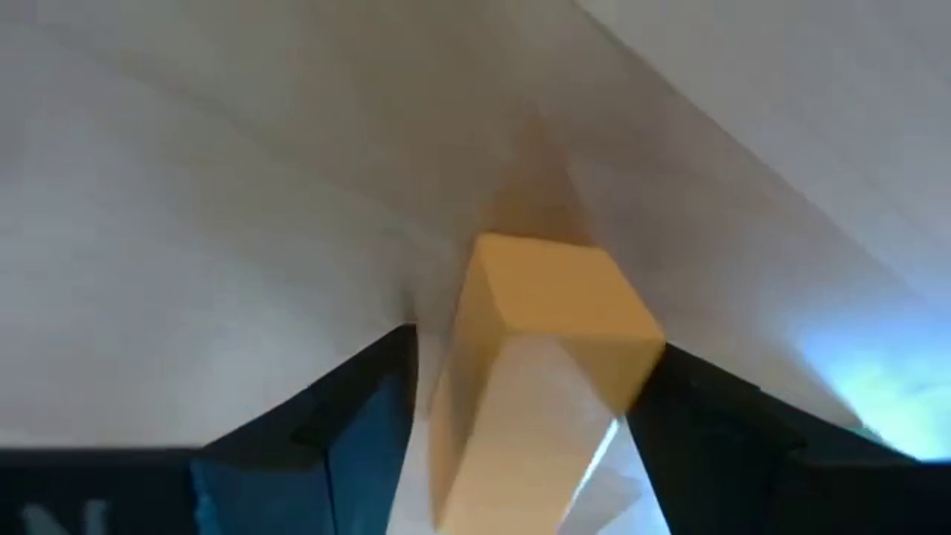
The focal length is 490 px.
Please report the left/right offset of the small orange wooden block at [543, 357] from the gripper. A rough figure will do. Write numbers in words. One millimetre to the right
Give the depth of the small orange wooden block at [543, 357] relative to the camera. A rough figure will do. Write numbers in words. Eighty millimetres
